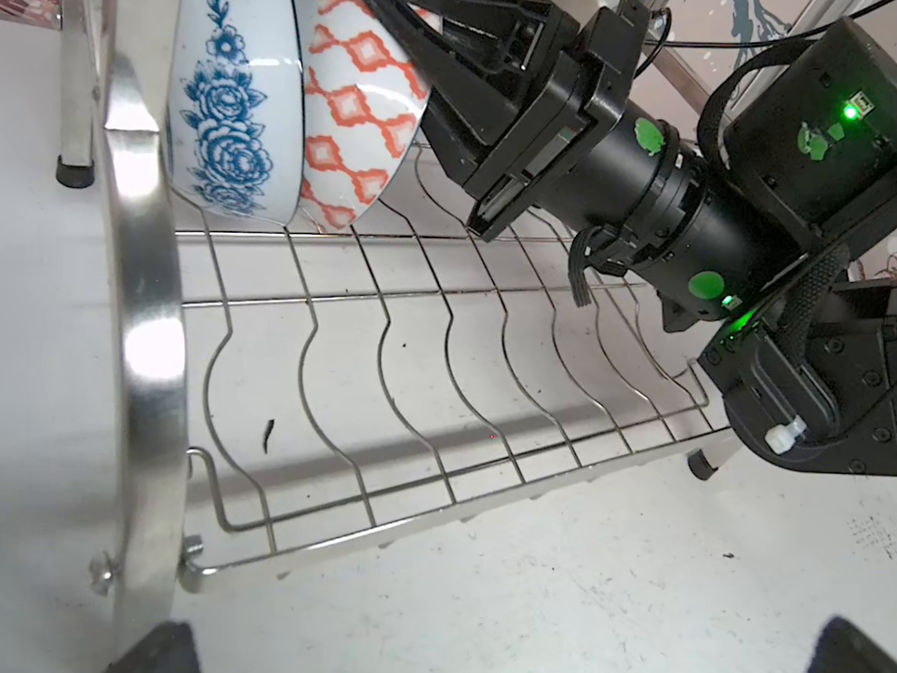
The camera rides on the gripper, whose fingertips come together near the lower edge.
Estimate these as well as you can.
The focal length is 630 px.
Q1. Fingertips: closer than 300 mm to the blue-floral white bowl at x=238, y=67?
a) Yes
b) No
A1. a

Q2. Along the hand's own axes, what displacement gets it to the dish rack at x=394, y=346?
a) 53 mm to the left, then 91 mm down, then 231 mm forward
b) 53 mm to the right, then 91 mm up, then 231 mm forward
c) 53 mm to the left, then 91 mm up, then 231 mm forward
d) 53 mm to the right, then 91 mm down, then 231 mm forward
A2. a

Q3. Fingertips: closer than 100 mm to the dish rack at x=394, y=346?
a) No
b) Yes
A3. a

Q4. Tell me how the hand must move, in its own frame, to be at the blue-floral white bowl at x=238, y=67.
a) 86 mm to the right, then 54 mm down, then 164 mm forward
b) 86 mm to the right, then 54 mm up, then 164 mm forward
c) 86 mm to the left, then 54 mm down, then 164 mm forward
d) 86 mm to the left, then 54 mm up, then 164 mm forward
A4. d

